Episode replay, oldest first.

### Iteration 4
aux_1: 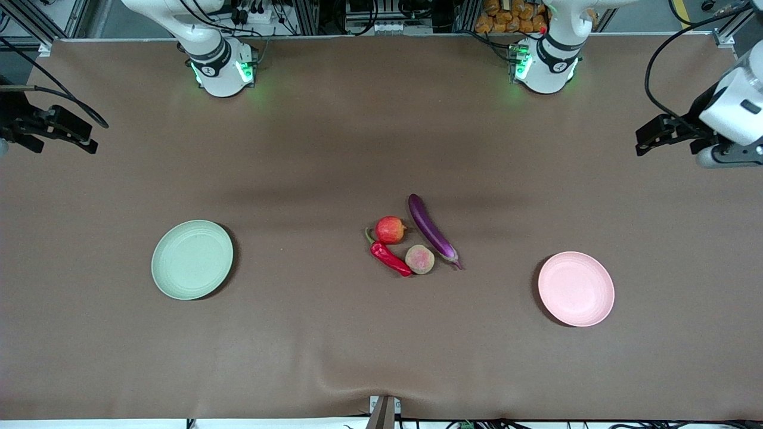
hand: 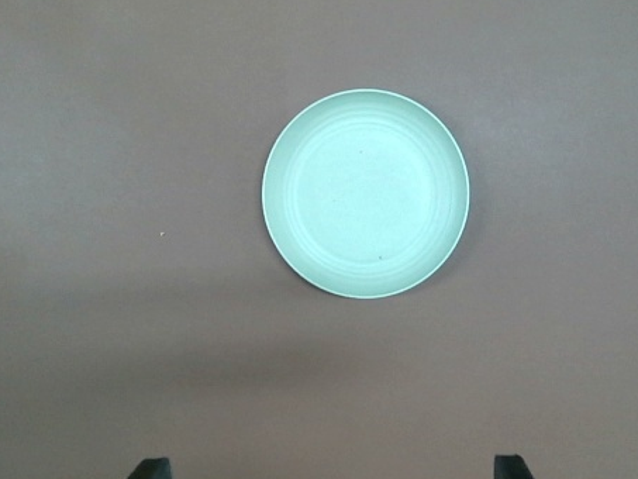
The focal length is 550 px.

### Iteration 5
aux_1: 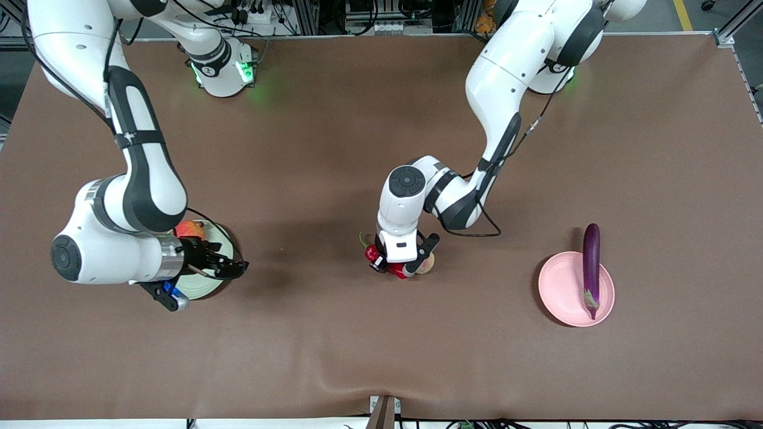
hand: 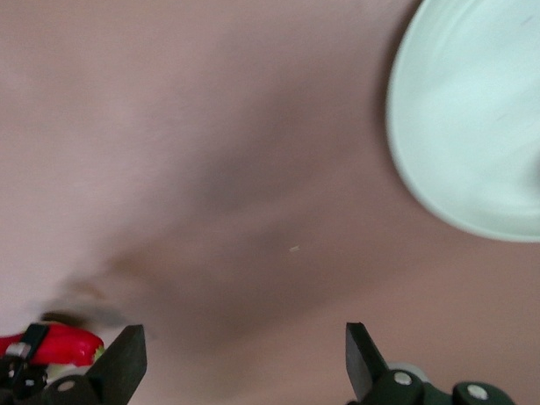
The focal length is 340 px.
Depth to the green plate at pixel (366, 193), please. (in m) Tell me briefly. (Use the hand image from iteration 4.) It's about 0.609 m away.
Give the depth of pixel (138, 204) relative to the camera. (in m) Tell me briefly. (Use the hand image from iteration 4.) It's roughly 0.644 m from the lens.
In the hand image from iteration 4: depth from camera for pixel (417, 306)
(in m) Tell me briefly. I'd estimate 0.616 m.
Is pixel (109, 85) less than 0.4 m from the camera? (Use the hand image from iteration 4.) No.
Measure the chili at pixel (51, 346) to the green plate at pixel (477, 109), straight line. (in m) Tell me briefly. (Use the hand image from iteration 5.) 0.489 m or so.
